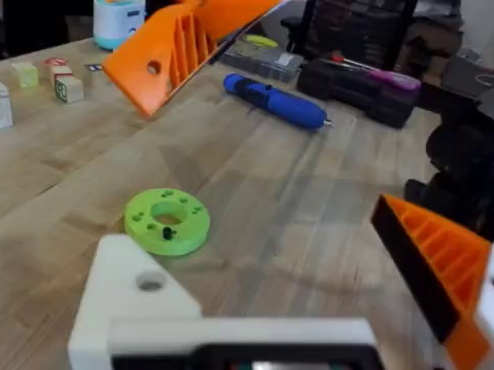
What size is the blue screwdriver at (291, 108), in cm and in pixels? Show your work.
Physical span ~ 21.5 cm
Edges: (224, 83), (331, 124)
Span in pixels = sqrt((331 - 224)**2 + (124 - 83)**2) = 115 px
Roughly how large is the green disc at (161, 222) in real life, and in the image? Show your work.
Physical span ~ 8.6 cm
Edges: (125, 222), (209, 222)
Span in pixels = 209 - 125 = 84 px
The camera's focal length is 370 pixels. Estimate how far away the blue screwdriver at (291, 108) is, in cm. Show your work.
Depth = focal length * physical span / span in pixels = 370 * 21.5 / 115 = 69.2 cm
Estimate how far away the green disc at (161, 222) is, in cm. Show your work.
Depth = focal length * physical span / span in pixels = 370 * 8.6 / 84 = 37.9 cm
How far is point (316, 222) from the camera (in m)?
0.455
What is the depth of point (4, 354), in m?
0.267
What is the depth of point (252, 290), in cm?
35.4
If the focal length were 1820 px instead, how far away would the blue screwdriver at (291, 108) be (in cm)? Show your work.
Depth = focal length * physical span / span in pixels = 1820 * 21.5 / 115 = 340.3 cm
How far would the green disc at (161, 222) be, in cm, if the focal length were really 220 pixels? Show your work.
Depth = focal length * physical span / span in pixels = 220 * 8.6 / 84 = 22.5 cm
